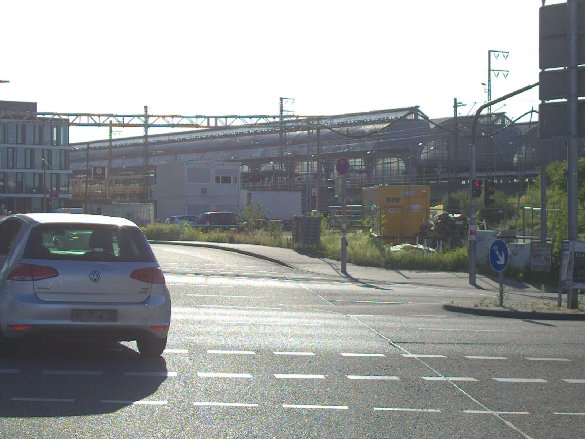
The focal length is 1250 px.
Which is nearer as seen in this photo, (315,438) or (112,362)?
(315,438)

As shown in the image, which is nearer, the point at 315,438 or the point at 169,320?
the point at 315,438

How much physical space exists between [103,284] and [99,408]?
7.57 feet

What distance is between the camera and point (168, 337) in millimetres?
11859

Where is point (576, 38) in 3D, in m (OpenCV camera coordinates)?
(5.40, -3.41, 23.88)

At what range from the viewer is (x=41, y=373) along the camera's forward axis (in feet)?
37.3

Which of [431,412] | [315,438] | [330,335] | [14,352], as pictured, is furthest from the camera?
[330,335]

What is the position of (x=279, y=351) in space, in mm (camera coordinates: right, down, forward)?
(-142, 1449, 13888)

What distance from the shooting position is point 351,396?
10.5 metres

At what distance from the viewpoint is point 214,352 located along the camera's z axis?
13.4m

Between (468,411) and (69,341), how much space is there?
386cm

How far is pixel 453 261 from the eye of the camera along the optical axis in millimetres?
42424

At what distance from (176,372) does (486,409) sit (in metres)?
3.10

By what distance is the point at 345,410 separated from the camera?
9.70 metres

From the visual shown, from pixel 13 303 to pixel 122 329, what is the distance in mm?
1066

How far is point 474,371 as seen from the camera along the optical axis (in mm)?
12618

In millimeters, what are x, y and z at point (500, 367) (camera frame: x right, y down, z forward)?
(2152, 1520, 12994)

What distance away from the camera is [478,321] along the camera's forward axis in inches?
791

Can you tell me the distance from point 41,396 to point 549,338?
352 inches

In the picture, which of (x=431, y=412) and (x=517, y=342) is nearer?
(x=431, y=412)

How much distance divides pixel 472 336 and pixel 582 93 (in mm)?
8345

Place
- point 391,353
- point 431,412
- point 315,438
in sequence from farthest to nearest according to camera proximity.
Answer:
1. point 391,353
2. point 431,412
3. point 315,438

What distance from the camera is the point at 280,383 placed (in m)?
11.1
